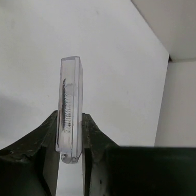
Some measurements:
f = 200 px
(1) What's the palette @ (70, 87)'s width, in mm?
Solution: 15 millimetres
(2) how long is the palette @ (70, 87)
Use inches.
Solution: 2.7 inches
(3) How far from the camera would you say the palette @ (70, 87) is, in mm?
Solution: 129 millimetres
